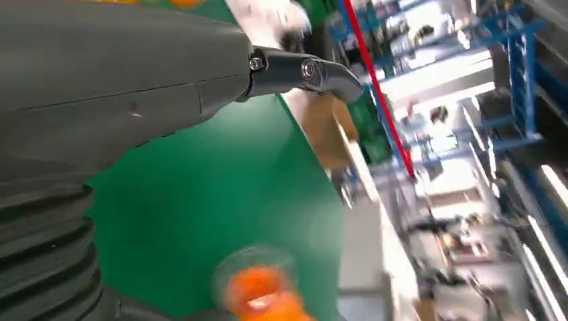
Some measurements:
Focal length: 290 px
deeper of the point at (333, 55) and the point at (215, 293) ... The point at (333, 55).
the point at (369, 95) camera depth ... 284.7 centimetres.
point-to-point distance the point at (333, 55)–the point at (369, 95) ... 180.1 centimetres.
